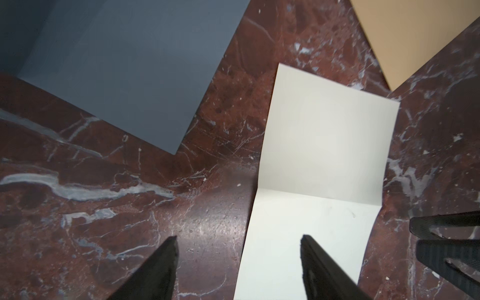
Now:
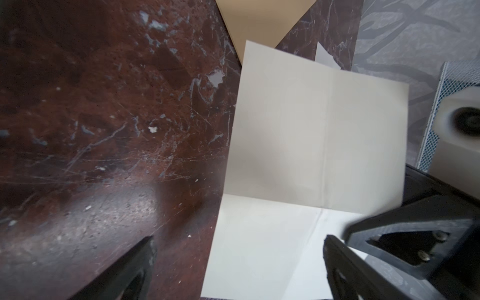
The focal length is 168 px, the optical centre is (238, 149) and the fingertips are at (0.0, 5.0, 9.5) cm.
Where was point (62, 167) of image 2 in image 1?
[232, 150]
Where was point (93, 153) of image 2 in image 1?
[249, 144]
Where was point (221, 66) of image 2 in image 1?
[359, 79]
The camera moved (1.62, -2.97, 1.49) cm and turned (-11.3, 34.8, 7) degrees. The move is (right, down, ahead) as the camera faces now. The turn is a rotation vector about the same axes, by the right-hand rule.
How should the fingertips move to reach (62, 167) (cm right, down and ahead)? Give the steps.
In image 1: (232, 150)
Lens distortion: small
Without the rotation = (232, 150) rotated by (11.3, -34.8, -7) degrees = (108, 120)
Disparity in y = 120 - 167 = -47 px
Pixels from centre = 120 - 149 = -29 px
Depth = (focal length * move down - pixels from centre * move ahead) / disparity = (168 * (-2.97) - (-29) * 1.49) / (-47) = (-498.96 - (-43.21)) / (-47) = -455.75 / (-47) = 9.7 cm
Right of the camera = (x - centre x) * depth / focal length = (62 - 238) * 9.7 / 168 = -10.2 cm
Down from the camera = (y - centre y) * depth / focal length = (167 - 149) * 9.7 / 168 = 1.0 cm
Offset = (right, down, depth) - fingertips = (-10.2, 1.0, 9.7) - (0.0, 5.0, 9.5) = (-10.2, -4.0, 0.2) cm
Between the fingers? no
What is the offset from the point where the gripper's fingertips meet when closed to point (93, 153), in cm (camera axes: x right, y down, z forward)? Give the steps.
In image 1: (249, 144)
Lens distortion: small
Without the rotation = (249, 144) rotated by (11.3, -34.8, -7) degrees = (132, 111)
Disparity in y = 111 - 153 = -42 px
Pixels from centre = 111 - 149 = -38 px
Depth = (focal length * move down - pixels from centre * move ahead) / disparity = (168 * (-2.97) - (-38) * 1.49) / (-42) = (-498.96 - (-56.62)) / (-42) = -442.34 / (-42) = 10.5 cm
Right of the camera = (x - centre x) * depth / focal length = (93 - 238) * 10.5 / 168 = -9.1 cm
Down from the camera = (y - centre y) * depth / focal length = (153 - 149) * 10.5 / 168 = 0.2 cm
Offset = (right, down, depth) - fingertips = (-9.1, 0.2, 10.5) - (0.0, 5.0, 9.5) = (-9.1, -4.8, 1.0) cm
Between the fingers? no
